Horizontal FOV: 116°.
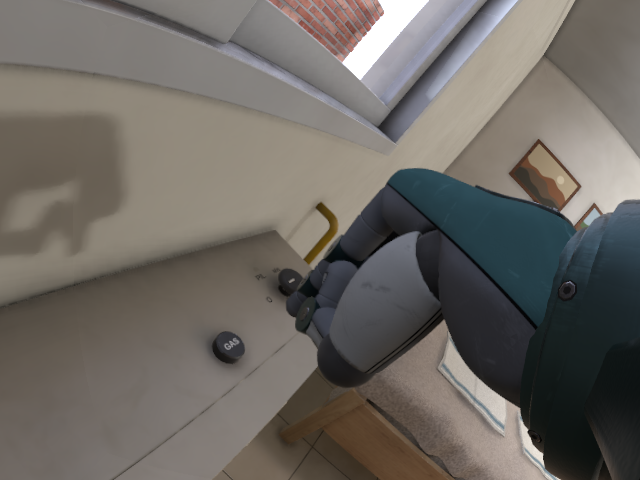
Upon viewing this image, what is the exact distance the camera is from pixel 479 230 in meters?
0.068

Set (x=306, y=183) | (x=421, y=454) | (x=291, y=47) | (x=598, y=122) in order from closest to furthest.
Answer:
(x=291, y=47)
(x=306, y=183)
(x=421, y=454)
(x=598, y=122)

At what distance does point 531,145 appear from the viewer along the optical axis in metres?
2.140

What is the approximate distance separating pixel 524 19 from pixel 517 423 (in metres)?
1.627

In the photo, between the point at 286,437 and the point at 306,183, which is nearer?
the point at 306,183

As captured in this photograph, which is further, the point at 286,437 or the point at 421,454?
the point at 286,437

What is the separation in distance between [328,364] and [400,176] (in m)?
0.077

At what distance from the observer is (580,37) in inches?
51.02

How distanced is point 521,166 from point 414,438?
7.484 feet

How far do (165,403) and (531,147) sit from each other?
9.299 ft

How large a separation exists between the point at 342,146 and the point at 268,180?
0.451 ft

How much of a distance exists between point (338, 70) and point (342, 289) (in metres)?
0.313

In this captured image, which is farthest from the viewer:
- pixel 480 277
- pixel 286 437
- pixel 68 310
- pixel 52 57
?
pixel 286 437

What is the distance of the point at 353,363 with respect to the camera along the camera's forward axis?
0.094m

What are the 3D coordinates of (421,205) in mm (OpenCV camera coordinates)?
(32, -11, 97)

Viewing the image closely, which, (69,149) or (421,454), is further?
(421,454)

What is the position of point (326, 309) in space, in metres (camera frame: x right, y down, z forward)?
(0.003, 0.029, 0.129)

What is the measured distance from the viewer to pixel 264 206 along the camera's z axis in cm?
38.7

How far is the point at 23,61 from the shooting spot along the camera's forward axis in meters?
0.071

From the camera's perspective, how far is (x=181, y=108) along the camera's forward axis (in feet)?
0.563

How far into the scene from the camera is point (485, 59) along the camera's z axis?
24.66 inches

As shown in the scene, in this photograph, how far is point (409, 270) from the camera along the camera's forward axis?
0.082 metres

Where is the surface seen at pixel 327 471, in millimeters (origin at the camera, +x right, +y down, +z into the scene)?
(30, 936, 1036)
